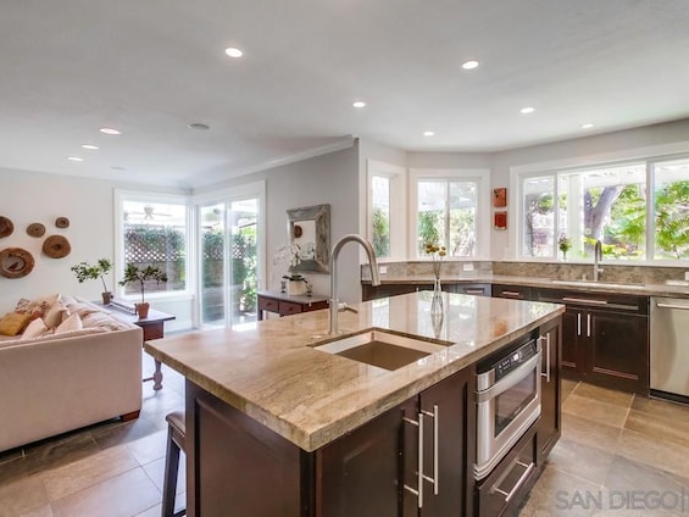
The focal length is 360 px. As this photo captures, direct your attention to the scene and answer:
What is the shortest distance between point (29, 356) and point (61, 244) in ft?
11.8

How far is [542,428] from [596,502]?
1.45ft

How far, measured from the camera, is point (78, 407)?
276cm

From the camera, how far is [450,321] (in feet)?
6.29

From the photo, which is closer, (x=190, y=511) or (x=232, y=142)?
(x=190, y=511)

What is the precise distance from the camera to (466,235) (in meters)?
4.76

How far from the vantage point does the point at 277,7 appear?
5.97 feet

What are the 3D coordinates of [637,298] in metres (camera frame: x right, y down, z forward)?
(2.67, 0.36, 3.21)

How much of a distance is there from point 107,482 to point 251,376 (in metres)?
1.86

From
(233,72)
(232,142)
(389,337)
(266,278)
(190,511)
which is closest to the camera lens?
(190,511)

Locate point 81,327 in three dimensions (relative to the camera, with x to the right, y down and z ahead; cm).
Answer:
(-218, 57, 302)

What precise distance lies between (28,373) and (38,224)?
3.73 metres

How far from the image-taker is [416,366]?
1209mm

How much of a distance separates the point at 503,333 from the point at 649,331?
2562mm

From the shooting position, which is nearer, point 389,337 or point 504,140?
point 389,337

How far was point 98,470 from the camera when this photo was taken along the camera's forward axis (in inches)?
92.0

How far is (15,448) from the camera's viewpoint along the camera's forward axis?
2570 mm

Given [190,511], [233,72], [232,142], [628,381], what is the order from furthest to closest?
[232,142]
[628,381]
[233,72]
[190,511]

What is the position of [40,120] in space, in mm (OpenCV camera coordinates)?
(-2775, -1267, 3344)

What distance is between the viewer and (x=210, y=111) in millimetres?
3182

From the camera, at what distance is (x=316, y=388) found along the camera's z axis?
3.41ft

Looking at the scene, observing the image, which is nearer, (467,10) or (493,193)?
(467,10)

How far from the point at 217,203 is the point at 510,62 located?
4.97 metres
